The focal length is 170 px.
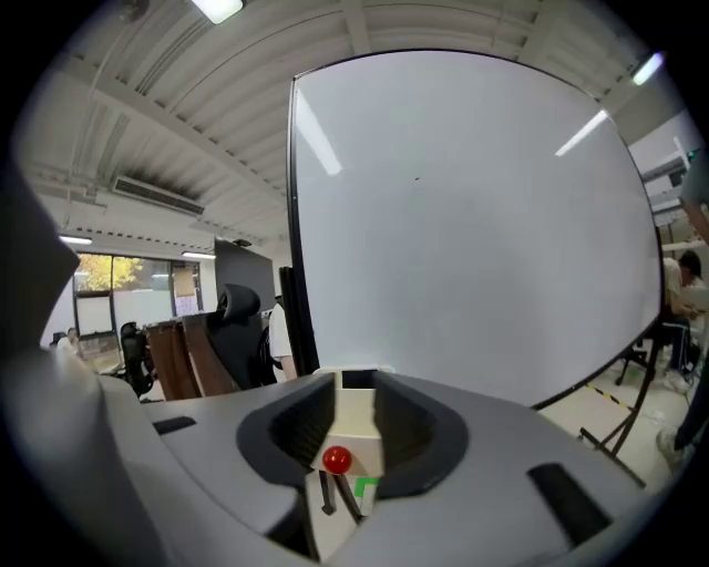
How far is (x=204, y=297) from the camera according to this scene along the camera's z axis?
262.2 cm

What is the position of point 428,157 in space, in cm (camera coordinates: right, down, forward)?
(11.5, -19.8, 21.8)

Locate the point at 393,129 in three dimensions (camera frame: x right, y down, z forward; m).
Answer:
(0.067, -0.269, 0.229)

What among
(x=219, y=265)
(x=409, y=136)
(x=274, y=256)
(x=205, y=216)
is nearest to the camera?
(x=409, y=136)

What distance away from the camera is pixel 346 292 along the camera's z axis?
24.5 centimetres

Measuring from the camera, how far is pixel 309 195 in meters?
0.258

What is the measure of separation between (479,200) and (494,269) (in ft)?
0.344

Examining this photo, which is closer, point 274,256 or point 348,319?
point 348,319

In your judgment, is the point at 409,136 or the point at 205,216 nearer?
the point at 409,136

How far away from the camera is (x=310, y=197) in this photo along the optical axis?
0.257 metres

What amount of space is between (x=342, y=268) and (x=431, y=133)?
27.9 cm

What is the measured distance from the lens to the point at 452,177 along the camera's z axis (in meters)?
0.210

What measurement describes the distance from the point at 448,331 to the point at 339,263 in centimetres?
18.6

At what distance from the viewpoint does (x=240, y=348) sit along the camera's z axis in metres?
0.559

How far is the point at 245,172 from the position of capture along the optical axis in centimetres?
136.1

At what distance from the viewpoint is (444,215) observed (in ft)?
0.703

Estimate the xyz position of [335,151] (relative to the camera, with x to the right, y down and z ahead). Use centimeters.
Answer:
(-3.6, -23.2, 25.0)

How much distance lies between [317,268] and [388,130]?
273 millimetres

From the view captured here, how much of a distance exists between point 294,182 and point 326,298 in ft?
0.704

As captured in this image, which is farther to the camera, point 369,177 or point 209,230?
point 209,230

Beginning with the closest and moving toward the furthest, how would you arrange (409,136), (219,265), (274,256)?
(409,136) → (219,265) → (274,256)

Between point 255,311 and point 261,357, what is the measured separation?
0.237 meters

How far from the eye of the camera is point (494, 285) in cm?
19.9
